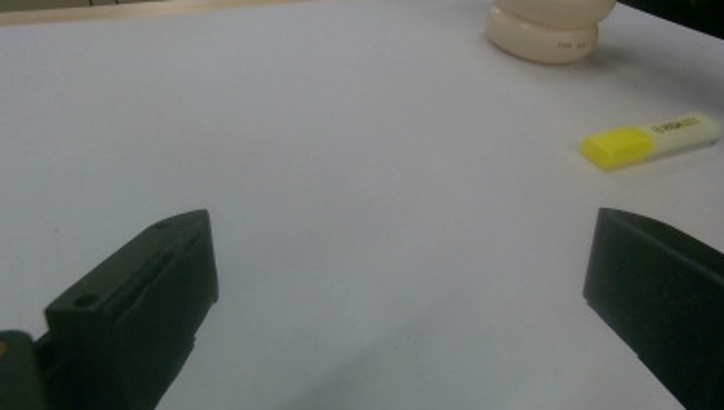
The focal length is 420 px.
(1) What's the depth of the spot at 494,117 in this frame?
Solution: 0.292 m.
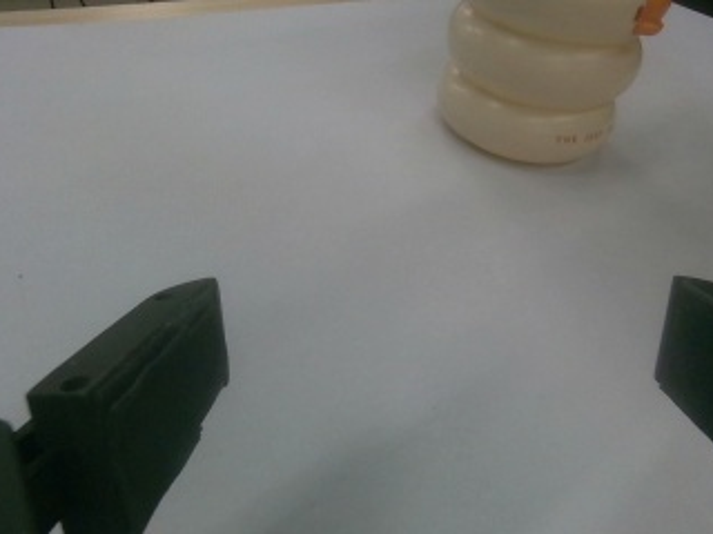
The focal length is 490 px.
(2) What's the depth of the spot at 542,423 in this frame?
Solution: 0.154 m.
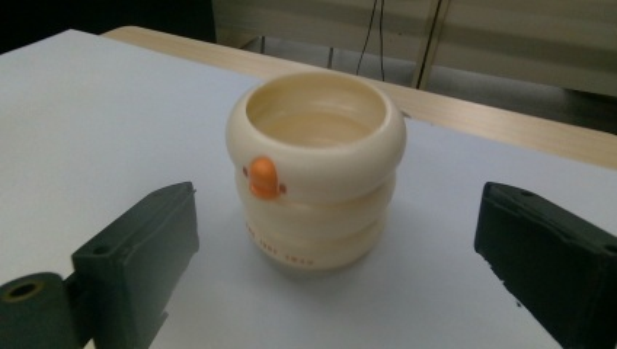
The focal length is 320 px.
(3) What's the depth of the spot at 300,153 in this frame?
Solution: 0.151 m.
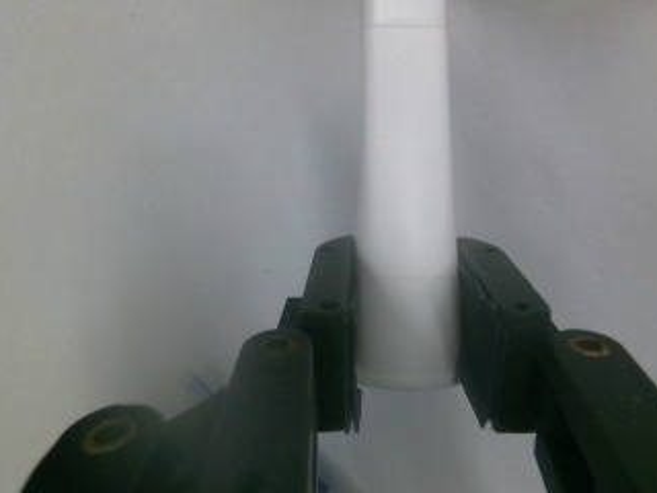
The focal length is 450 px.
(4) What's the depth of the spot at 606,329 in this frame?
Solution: 0.134 m.
